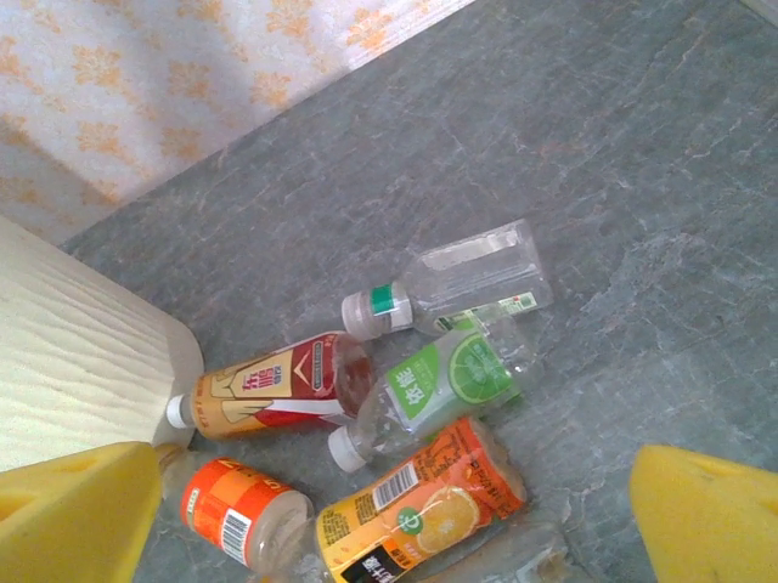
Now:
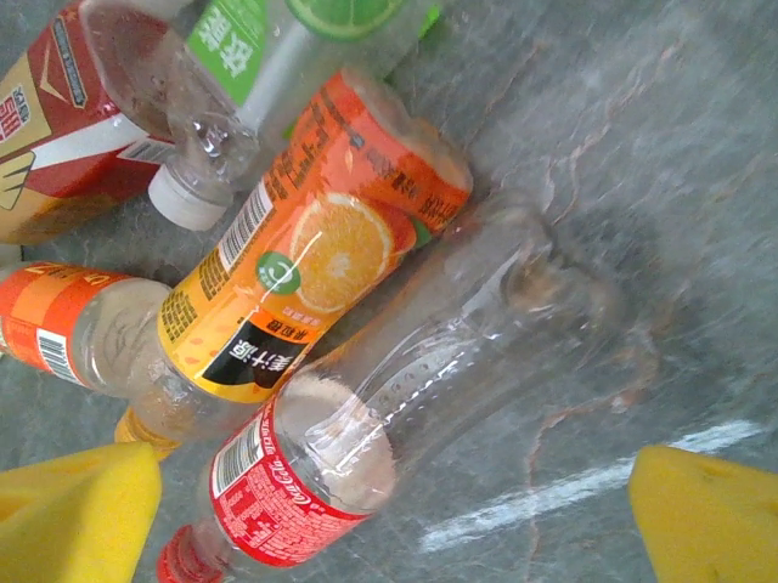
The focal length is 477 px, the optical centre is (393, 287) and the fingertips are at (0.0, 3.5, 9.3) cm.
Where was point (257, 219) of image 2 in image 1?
[405, 485]
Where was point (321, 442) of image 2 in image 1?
out of view
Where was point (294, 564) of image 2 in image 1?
out of view
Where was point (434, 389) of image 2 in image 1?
out of view
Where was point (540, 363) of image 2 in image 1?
out of view
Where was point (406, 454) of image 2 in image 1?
out of view
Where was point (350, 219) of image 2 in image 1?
[460, 503]
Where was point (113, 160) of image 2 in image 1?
[314, 417]
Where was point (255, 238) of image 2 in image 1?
[402, 497]
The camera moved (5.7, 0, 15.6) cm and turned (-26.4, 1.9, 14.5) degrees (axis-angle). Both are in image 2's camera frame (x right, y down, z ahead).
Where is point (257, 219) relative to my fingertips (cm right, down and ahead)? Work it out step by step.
Same point in image 1: (405, 485)
Lens distortion: small
Without the rotation = (405, 485) rotated by (26.4, -1.9, -14.5) degrees = (408, 250)
Shift in x = 408 - 257 = 151 px
Pixels from centre = 408 - 393 = 15 px
Depth = (focal length * move right - pixels from centre * move ahead) / shift = (477 * 5.7 - 15 * 15.6) / 151 = (2718.9 - 234) / 151 = 2484.9 / 151 = 16.5 cm
Right of the camera = (x - centre x) * depth / focal length = (257 - 393) * 16.5 / 477 = -4.7 cm
Down from the camera = (y - centre y) * depth / focal length = (219 - 287) * 16.5 / 477 = -2.4 cm
Offset = (right, down, depth) - fingertips = (-4.7, -2.4, 16.5) - (0.0, 3.5, 9.3) = (-4.7, -5.9, 7.2) cm
Is that point where the fingertips would close? no
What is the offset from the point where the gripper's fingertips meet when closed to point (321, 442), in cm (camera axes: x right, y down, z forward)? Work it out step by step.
Same point in image 1: out of view, so can't triangulate
Estimated depth ≈ 16.2 cm
Right of the camera = (x - centre x) * depth / focal length = (321 - 393) * 16.2 / 477 = -2.4 cm
Down from the camera = (y - centre y) * depth / focal length = (442 - 287) * 16.2 / 477 = 5.3 cm
Offset = (right, down, depth) - fingertips = (-2.4, 5.3, 16.2) - (0.0, 3.5, 9.3) = (-2.4, 1.8, 6.9) cm
Is that point where the fingertips would close? no
